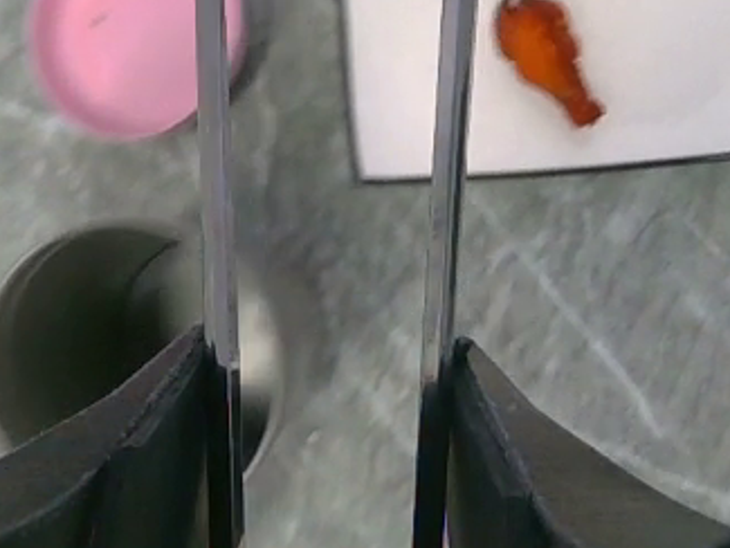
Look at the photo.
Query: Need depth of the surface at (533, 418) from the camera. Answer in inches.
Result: about 4.1 in
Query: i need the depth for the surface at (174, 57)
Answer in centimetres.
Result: about 44.3 cm
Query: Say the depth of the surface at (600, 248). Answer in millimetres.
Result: about 442 mm
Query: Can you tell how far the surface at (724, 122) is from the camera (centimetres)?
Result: about 41.7 cm
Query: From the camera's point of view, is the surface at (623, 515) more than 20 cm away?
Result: no
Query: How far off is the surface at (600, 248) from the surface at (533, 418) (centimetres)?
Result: about 35.3 cm
